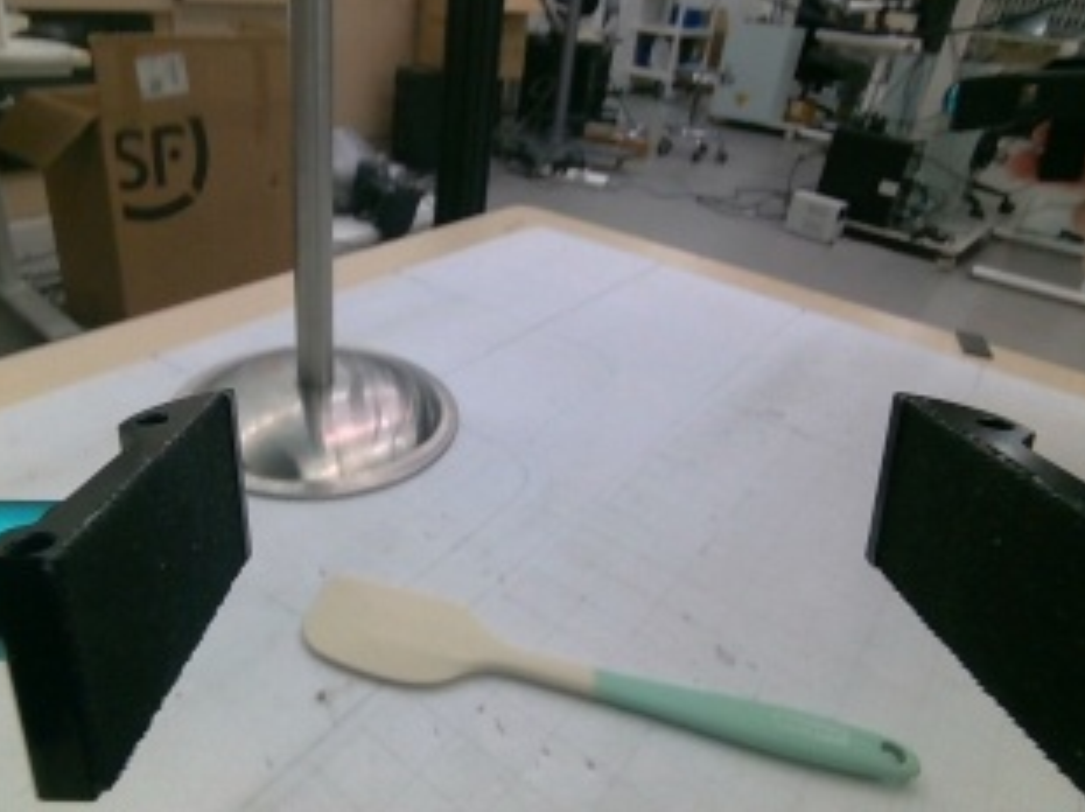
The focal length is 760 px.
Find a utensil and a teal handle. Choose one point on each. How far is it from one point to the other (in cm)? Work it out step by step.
Utensil: pixel (393, 631), depth ≈ 27.8 cm
Teal handle: pixel (789, 733), depth ≈ 25.4 cm
Difference in the image plane ≈ 13.8 cm
Depth difference = 27.8 − 25.4 = 2.4 cm
Distance = √(difference in the image plane² + depth difference²) = √(13.8² + 2.4²) = 14.0 cm
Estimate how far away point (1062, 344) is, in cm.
239.1
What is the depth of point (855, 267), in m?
2.877
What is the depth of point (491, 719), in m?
0.249
